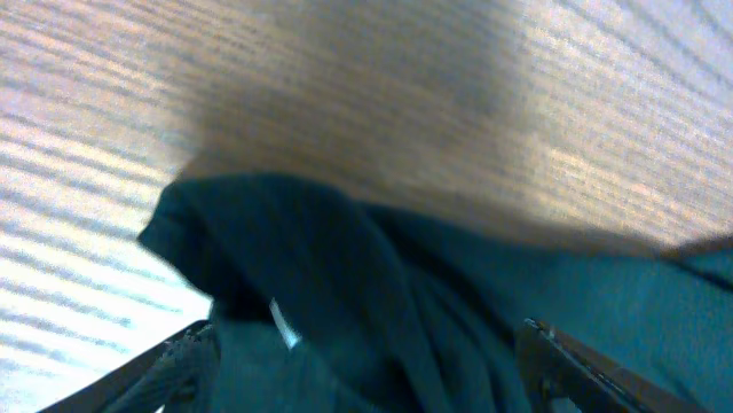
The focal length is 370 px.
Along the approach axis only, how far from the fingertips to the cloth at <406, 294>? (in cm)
4.1 centimeters
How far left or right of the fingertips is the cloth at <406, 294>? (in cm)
1.5 centimeters to the right
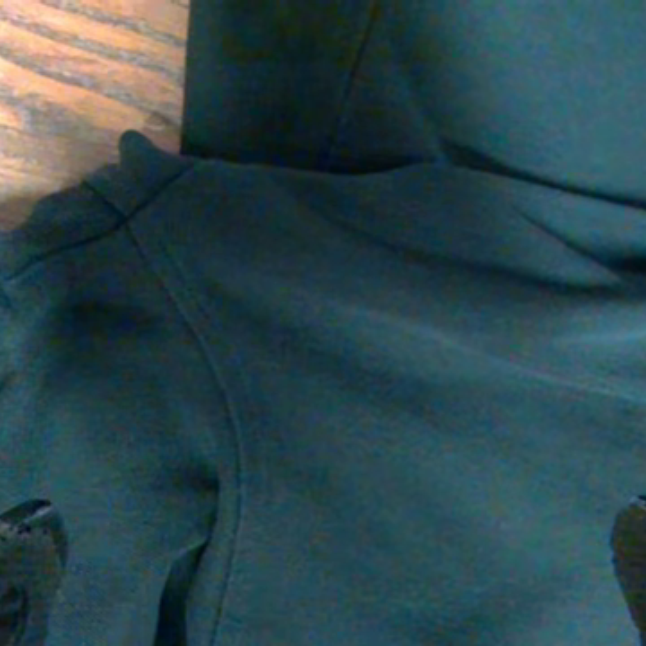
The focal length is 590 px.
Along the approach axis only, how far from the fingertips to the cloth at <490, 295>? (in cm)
11.5 centimeters
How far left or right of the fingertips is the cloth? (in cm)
5.2 centimeters to the right
